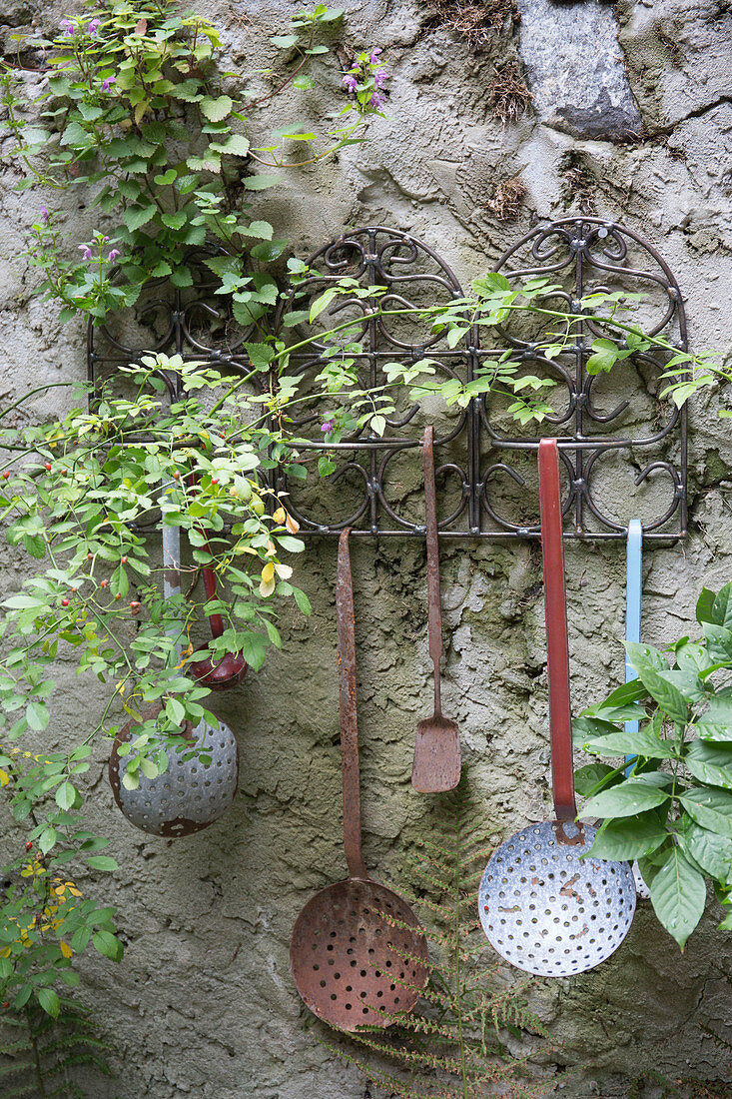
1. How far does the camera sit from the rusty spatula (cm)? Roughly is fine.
90 centimeters
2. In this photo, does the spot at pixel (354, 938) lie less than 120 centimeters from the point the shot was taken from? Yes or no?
yes
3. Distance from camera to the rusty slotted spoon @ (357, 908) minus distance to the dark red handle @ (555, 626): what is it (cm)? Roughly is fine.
13 centimeters
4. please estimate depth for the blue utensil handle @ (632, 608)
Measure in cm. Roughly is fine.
84 centimeters
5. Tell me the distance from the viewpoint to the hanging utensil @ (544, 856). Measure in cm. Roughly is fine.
83 centimeters
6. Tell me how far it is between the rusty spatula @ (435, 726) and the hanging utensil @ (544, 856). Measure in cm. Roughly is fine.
13 centimeters
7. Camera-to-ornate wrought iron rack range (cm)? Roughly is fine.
89 centimeters
